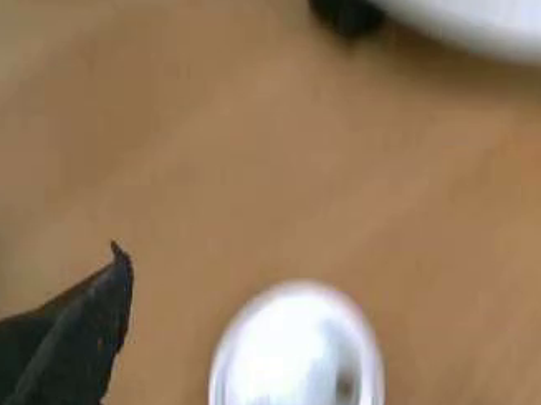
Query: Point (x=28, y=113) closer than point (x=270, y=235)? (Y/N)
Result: N.
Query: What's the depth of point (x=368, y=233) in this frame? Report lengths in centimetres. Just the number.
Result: 34.1
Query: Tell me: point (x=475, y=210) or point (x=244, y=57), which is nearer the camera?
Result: point (x=475, y=210)
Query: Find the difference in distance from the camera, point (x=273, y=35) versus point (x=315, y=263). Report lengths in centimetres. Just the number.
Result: 10.5
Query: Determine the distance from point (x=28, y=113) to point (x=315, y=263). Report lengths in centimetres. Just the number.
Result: 26.1
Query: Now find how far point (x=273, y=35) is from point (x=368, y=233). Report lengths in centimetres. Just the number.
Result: 16.5
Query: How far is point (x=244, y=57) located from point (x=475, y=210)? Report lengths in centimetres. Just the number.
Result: 20.4
